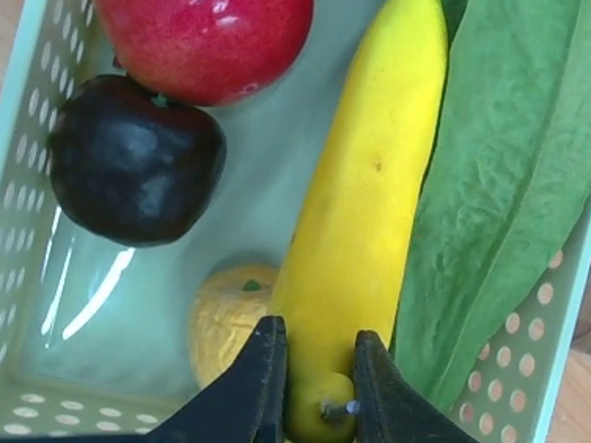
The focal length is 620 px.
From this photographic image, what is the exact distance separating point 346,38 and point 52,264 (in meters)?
0.166

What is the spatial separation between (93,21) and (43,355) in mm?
137

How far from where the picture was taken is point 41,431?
21.0cm

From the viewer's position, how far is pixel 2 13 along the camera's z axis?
261 millimetres

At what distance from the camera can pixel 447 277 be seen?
23.1cm

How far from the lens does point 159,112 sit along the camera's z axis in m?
0.221

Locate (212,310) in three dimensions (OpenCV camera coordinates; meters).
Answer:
(-0.031, 0.034, 0.235)

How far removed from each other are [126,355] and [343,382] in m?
0.167

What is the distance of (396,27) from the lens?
19.7cm

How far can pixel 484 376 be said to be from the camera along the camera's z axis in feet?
0.843

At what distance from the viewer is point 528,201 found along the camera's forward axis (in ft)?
0.716

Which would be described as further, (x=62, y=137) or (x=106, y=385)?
(x=106, y=385)

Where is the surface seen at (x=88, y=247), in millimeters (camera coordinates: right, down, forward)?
(-87, 11, 263)

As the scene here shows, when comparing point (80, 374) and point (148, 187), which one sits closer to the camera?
point (148, 187)

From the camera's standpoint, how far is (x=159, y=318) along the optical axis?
0.270 m

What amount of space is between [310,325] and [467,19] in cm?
12.1

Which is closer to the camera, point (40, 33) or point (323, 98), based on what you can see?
point (40, 33)

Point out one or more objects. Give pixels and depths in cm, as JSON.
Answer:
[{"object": "yellow banana", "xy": [363, 198], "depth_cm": 16.1}, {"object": "pale green tray", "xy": [2, 198], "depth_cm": 18.9}, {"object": "dark purple fruit", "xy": [137, 161], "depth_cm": 21.6}]
